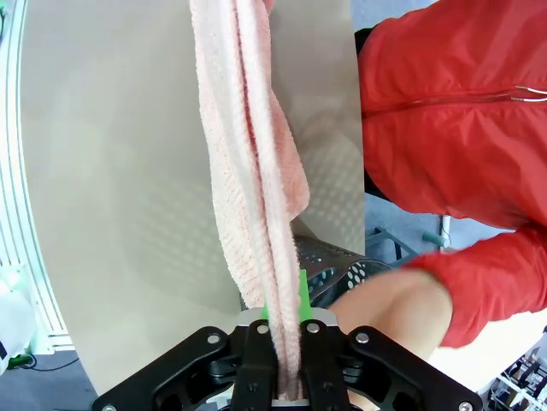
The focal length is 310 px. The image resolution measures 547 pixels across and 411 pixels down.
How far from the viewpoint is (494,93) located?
0.296 meters

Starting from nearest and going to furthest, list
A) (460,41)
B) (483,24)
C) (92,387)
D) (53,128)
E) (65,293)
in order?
(483,24) → (460,41) → (53,128) → (65,293) → (92,387)

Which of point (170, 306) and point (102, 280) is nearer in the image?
point (102, 280)

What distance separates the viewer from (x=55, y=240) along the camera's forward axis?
0.425 meters

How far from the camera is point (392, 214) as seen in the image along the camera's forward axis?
1728 millimetres

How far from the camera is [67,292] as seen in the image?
446 mm

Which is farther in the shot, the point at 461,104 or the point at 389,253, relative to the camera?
the point at 389,253

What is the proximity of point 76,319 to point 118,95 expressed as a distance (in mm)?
398

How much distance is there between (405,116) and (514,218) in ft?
0.768

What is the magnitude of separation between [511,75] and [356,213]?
1.223 feet

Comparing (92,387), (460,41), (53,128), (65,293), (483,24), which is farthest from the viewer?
(92,387)

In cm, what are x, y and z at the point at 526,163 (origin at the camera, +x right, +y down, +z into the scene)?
(30.3, -5.7, 28.1)

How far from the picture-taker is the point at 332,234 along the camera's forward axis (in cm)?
56.7

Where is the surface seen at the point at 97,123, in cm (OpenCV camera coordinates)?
(-27.6, -13.5, 41.5)

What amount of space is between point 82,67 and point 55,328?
589mm

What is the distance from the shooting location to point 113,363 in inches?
19.33

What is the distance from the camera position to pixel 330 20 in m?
0.483

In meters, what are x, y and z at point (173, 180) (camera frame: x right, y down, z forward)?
(-0.160, -0.047, 0.467)

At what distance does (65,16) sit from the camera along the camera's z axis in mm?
355

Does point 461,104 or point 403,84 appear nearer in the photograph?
point 461,104

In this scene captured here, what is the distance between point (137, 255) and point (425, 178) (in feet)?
1.597

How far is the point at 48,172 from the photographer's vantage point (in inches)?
15.89

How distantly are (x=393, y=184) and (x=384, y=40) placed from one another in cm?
27.0
